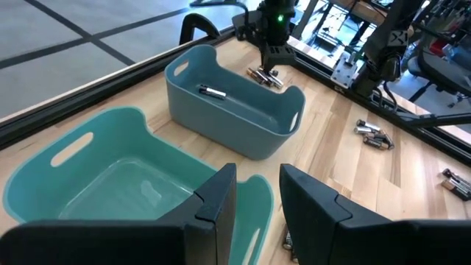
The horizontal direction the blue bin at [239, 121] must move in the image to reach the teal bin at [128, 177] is left.
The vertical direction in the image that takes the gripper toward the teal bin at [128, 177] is down.
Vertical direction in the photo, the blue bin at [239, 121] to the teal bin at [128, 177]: down.
